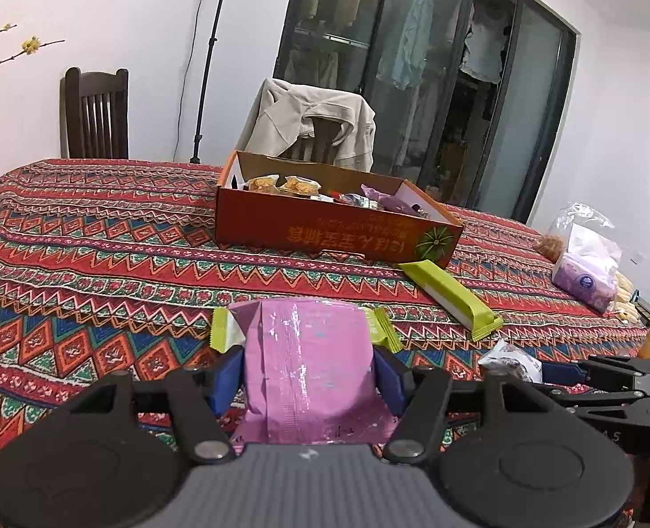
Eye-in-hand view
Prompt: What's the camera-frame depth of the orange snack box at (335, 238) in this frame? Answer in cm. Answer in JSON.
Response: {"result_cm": 40.0}

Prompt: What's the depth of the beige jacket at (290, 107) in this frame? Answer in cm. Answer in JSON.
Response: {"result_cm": 120.2}

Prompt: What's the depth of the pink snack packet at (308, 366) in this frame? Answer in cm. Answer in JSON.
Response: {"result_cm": 12.8}

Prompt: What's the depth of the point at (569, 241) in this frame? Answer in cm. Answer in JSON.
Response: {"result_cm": 53.7}

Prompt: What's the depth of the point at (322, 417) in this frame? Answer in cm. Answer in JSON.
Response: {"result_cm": 11.4}

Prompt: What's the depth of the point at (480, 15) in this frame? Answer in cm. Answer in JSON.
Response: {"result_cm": 205.1}

